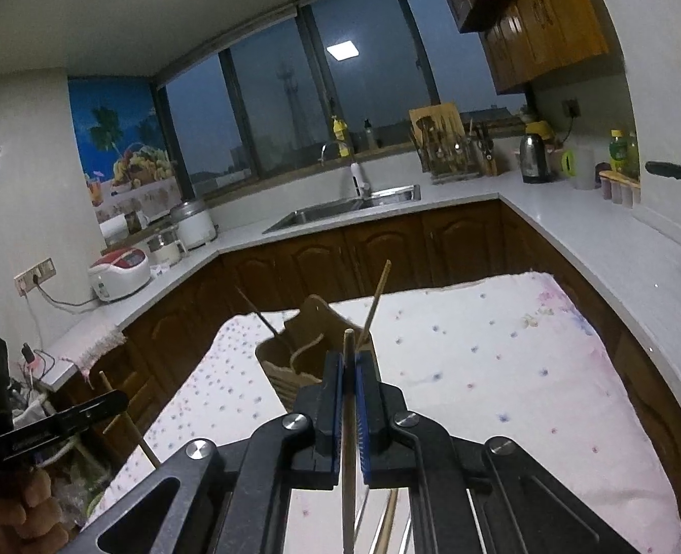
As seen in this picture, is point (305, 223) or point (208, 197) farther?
point (208, 197)

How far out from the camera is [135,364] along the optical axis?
1.006 meters

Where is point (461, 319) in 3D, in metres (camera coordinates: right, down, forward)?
(0.228, 0.079, 0.554)

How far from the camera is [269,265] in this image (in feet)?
5.174

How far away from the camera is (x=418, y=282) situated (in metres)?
1.448

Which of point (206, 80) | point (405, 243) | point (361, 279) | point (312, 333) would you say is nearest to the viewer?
point (312, 333)

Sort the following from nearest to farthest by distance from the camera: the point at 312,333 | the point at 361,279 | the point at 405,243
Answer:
the point at 312,333 < the point at 405,243 < the point at 361,279

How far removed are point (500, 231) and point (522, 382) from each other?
3.479ft

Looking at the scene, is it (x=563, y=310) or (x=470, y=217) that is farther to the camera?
(x=470, y=217)

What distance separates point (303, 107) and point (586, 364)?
82.43 inches

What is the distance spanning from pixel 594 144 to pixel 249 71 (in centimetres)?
218.9

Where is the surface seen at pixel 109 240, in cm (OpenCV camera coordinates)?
(-136.0, -21.6, 146.0)

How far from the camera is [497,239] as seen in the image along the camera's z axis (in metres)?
1.283

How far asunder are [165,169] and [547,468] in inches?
105.47

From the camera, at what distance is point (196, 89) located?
1.939 m

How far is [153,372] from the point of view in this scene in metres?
1.087

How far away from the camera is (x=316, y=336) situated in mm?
414

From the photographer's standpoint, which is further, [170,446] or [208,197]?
[208,197]

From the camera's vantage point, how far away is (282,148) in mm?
2036

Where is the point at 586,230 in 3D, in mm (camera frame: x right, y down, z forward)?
(631, -120, 613)

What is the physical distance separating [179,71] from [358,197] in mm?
1807

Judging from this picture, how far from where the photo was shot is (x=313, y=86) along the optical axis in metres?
1.810

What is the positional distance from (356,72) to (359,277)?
52.97 inches
